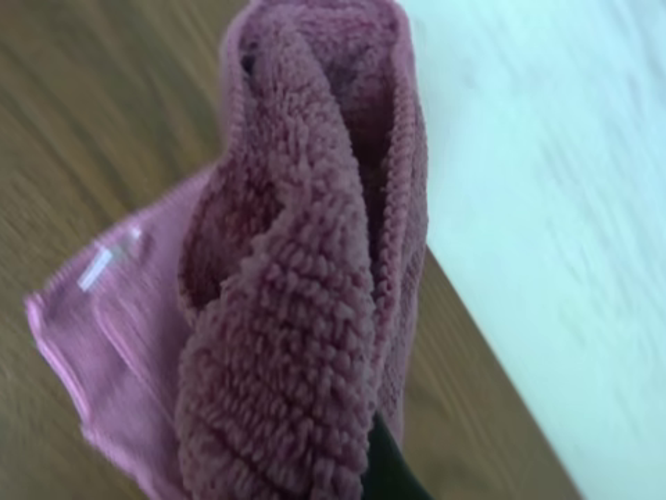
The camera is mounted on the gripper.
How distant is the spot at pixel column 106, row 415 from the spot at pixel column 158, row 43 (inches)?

About 6.9 in.

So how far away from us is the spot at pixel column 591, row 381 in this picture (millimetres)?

About 340 mm.

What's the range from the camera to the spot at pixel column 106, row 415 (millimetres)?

About 169 mm.

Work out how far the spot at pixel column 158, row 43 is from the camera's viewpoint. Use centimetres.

About 22.1 cm.

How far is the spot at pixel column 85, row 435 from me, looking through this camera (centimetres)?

About 18.2 cm.

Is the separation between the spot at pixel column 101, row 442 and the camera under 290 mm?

Yes.

